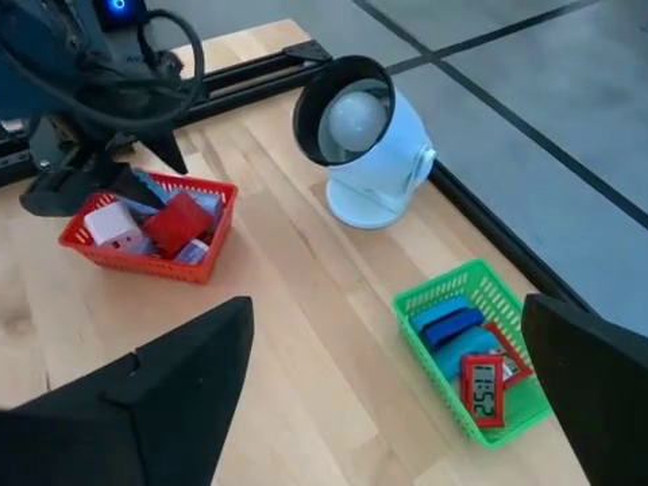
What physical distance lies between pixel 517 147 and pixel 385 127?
172.4 centimetres

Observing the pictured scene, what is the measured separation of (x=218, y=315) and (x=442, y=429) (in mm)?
369

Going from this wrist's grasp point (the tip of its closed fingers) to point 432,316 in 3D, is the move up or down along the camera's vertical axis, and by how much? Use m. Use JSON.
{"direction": "down", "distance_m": 0.055}

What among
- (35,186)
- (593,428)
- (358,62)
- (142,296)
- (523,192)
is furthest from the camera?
(523,192)

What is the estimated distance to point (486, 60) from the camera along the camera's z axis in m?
2.27

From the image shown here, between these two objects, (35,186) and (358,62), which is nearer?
(35,186)

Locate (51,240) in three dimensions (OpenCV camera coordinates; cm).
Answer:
(-31.0, -0.2, 51.8)

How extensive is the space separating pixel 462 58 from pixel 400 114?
7.073 feet

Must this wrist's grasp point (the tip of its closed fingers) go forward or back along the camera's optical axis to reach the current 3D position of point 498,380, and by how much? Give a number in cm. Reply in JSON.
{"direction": "forward", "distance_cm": 27.4}

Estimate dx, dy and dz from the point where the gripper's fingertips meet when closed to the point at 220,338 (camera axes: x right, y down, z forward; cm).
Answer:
(-3.8, 0.1, -2.1)

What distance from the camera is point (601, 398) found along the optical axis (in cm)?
7.5

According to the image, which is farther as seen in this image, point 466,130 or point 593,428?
point 466,130

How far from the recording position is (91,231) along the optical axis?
0.46 metres

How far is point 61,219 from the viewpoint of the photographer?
53.6cm

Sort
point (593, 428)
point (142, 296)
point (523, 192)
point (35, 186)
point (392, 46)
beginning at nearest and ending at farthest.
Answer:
point (593, 428)
point (35, 186)
point (142, 296)
point (523, 192)
point (392, 46)

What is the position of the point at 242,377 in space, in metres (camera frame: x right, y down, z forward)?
(-0.018, 0.030, 0.101)

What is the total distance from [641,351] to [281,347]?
398mm

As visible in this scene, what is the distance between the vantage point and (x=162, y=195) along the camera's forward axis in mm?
485

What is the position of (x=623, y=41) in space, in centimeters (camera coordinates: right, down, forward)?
(175.4, -118.3, 242.3)

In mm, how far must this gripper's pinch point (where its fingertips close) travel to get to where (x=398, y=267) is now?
400

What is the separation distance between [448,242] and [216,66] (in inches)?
18.58

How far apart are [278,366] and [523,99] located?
6.904ft

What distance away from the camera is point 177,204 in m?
0.47

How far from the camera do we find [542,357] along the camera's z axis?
0.10 meters

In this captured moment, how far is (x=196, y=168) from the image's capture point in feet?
1.93

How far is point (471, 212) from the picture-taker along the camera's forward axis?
1.761 feet

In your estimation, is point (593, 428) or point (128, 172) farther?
point (128, 172)
